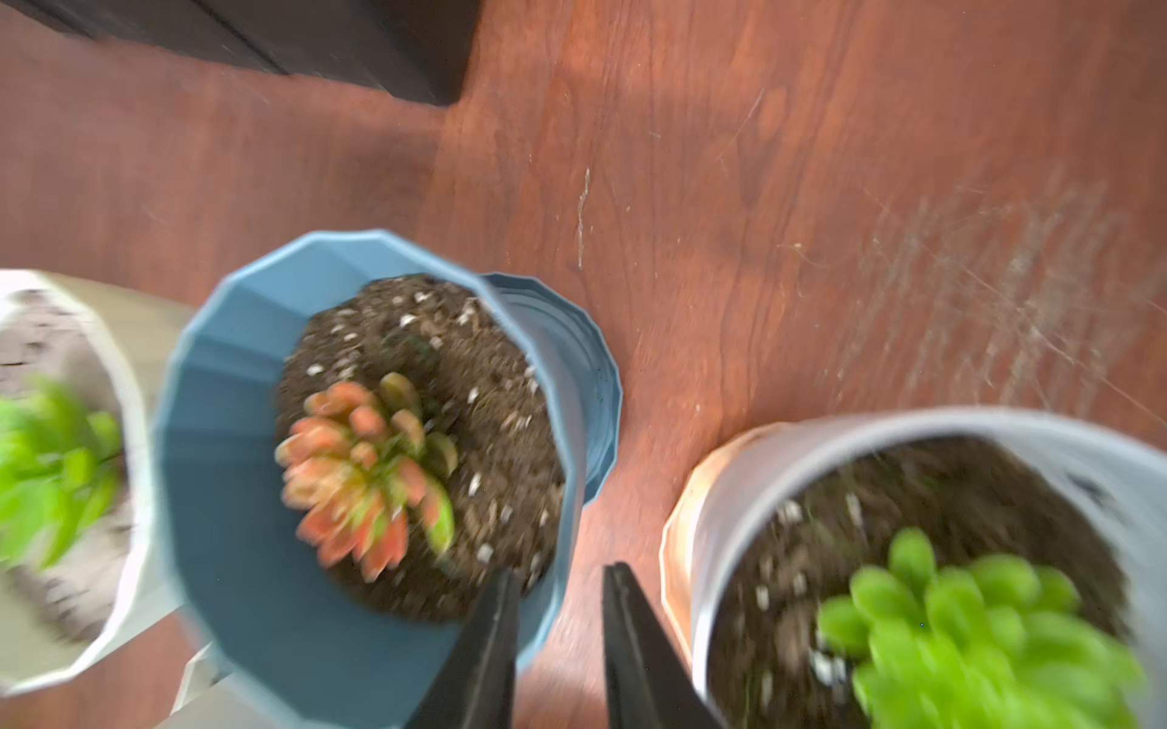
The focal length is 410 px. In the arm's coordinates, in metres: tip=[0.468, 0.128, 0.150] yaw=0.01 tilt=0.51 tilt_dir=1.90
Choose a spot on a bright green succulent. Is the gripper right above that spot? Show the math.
Bright green succulent: at (87, 441)
Going straight down, the gripper lands at: (581, 542)
Error right in the picture ~ -0.202 m
Error up in the picture ~ 0.020 m
Picture right, in the arm's axes = (cos(yaw), sin(yaw)) = (cos(0.01), sin(0.01)) = (1.000, 0.010)
Picture up, in the arm's axes = (-sin(yaw), cos(yaw)) = (-0.010, 1.000)
Move = error right * picture right + error up * picture up = -0.202 * (1.000, 0.010) + 0.020 * (-0.010, 1.000) = (-0.202, 0.018) m
New position = tip + move = (0.468, 0.128) + (-0.202, 0.018) = (0.266, 0.146) m
Distance to move = sqrt((-0.202)**2 + 0.018**2) = 0.203 m
Lined up (within 0.02 m)? 0.203 >= 0.02, so no
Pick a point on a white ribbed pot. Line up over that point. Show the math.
White ribbed pot: at (131, 325)
Going straight down, the gripper lands at: (581, 542)
Error right in the picture ~ -0.155 m
Error up in the picture ~ 0.062 m
Picture right, in the arm's axes = (cos(yaw), sin(yaw)) = (cos(0.01), sin(0.01)) = (1.000, 0.010)
Picture up, in the arm's axes = (-sin(yaw), cos(yaw)) = (-0.010, 1.000)
Move = error right * picture right + error up * picture up = -0.155 * (1.000, 0.010) + 0.062 * (-0.010, 1.000) = (-0.156, 0.060) m
New position = tip + move = (0.468, 0.128) + (-0.156, 0.060) = (0.312, 0.188) m
Distance to move = sqrt((-0.156)**2 + 0.060**2) = 0.167 m
Lined up already (within 0.02 m)? 0.167 >= 0.02, so no
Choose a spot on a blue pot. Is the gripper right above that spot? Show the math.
Blue pot: at (334, 664)
Going straight down, the gripper lands at: (581, 542)
Error right in the picture ~ -0.082 m
Error up in the picture ~ -0.043 m
Picture right, in the arm's axes = (cos(yaw), sin(yaw)) = (cos(0.01), sin(0.01)) = (1.000, 0.010)
Picture up, in the arm's axes = (-sin(yaw), cos(yaw)) = (-0.010, 1.000)
Move = error right * picture right + error up * picture up = -0.082 * (1.000, 0.010) + (-0.043) * (-0.010, 1.000) = (-0.082, -0.044) m
New position = tip + move = (0.468, 0.128) + (-0.082, -0.044) = (0.386, 0.084) m
Distance to move = sqrt((-0.082)**2 + (-0.044)**2) = 0.093 m
Lined up (within 0.02 m)? 0.093 >= 0.02, so no
